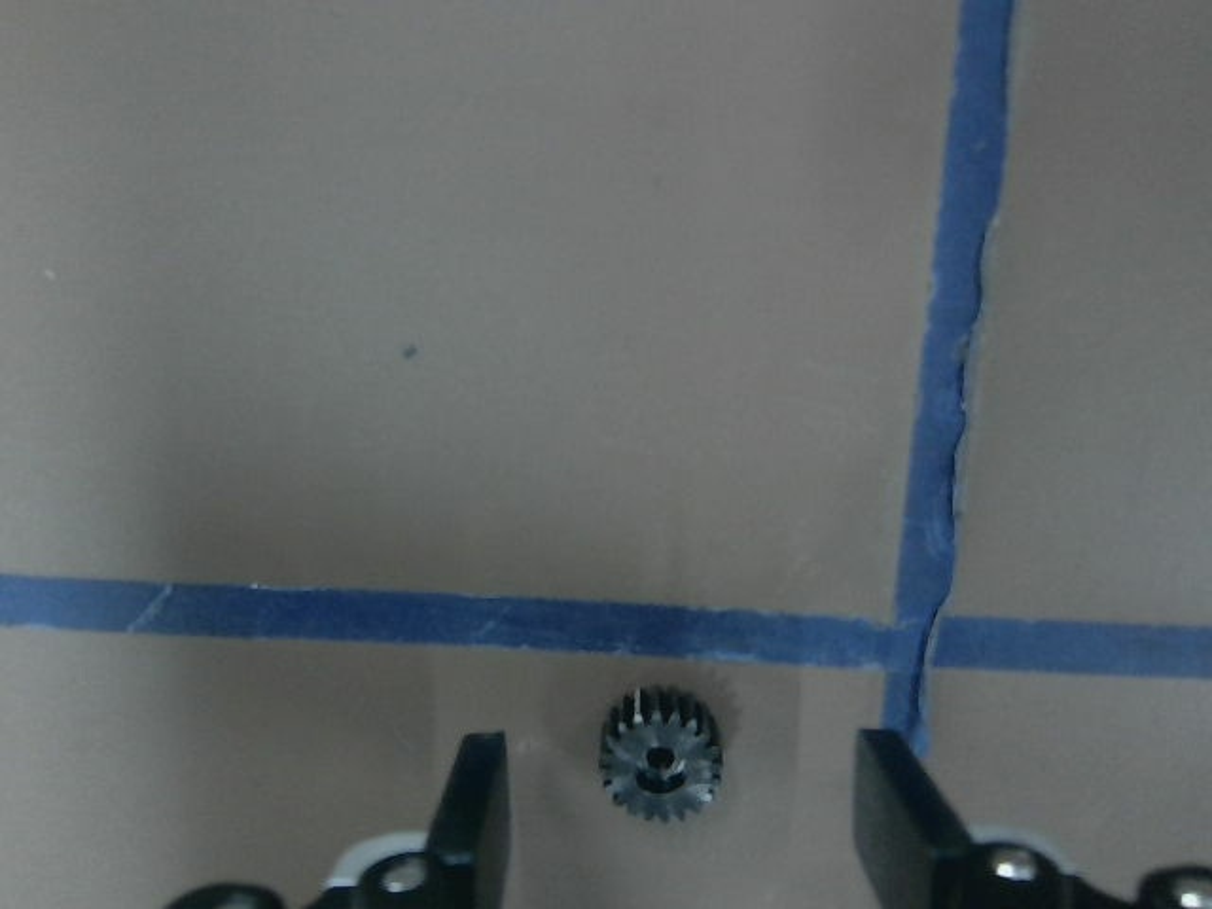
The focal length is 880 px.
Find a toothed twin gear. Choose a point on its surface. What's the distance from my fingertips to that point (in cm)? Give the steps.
Where the fingertips would meet: pixel (679, 772), depth ~ 16.0 cm
Toothed twin gear: pixel (663, 758), depth ~ 15.9 cm
Ahead = object depth - fingertip depth = 15.9 - 16.0 = -0.1 cm
Right of the fingertips ~ -0.3 cm
Down from the fingertips ~ -0.3 cm
Straight-line distance = sqrt(ahead**2 + right**2 + down**2) = sqrt((-0.1)**2 + (-0.3)**2 + (-0.3)**2) = 0.4 cm
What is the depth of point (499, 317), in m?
0.151
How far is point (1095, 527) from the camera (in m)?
0.155
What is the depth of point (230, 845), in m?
0.171
